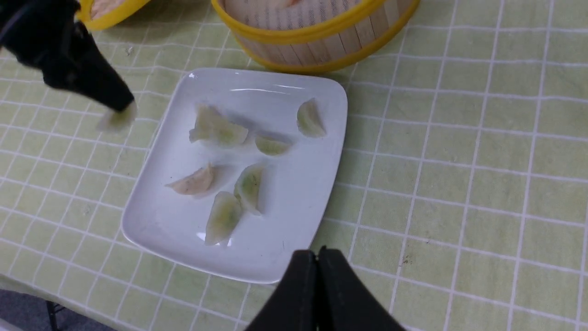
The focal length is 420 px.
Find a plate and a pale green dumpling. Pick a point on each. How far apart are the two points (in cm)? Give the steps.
Plate: pixel (258, 98), depth: about 50.2 cm
Pale green dumpling: pixel (223, 219), depth: about 44.4 cm
Difference across the image: about 14.3 cm
Depth difference = 50.2 - 44.4 = 5.8 cm
Distance = sqrt(difference across the image^2 + depth difference^2) = sqrt(14.3^2 + 5.8^2) = 15.4 cm
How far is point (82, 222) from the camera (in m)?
0.533
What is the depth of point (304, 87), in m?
0.474
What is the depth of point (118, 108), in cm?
41.6
